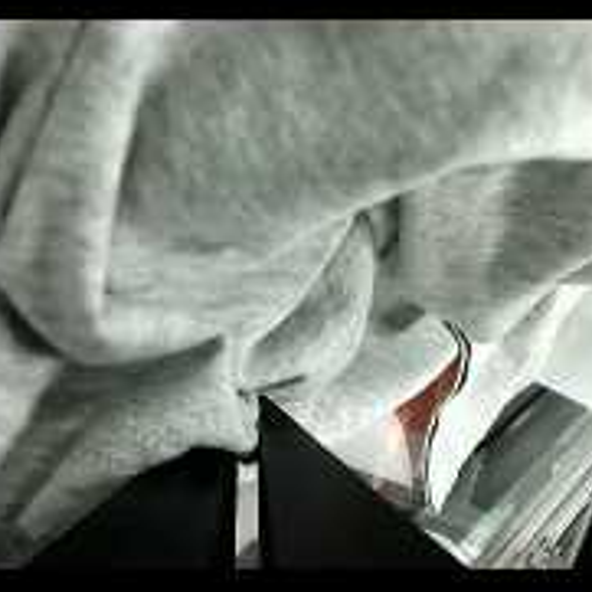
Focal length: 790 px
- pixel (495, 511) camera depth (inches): 20
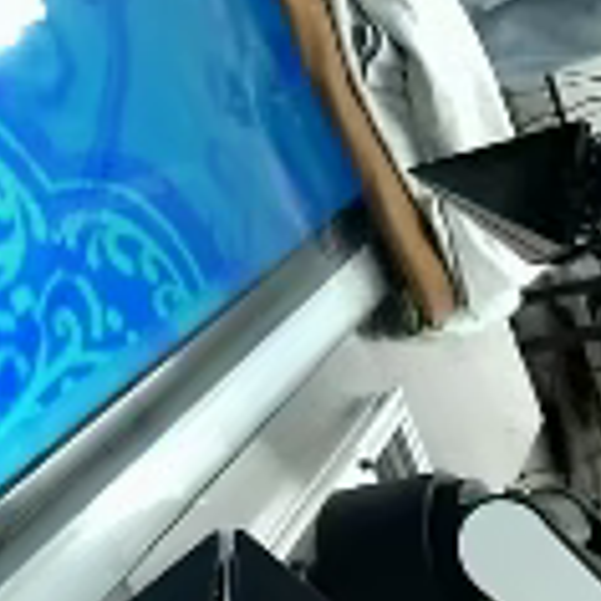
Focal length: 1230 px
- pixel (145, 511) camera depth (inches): 24
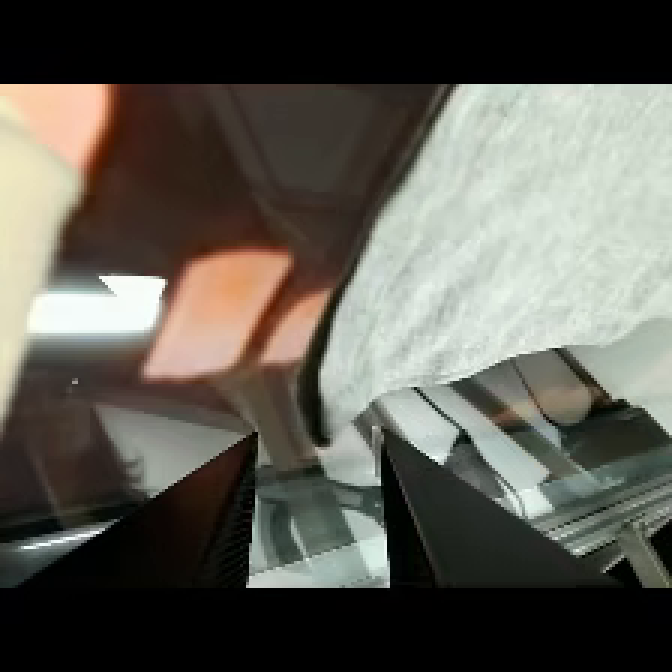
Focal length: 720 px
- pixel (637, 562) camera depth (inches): 22
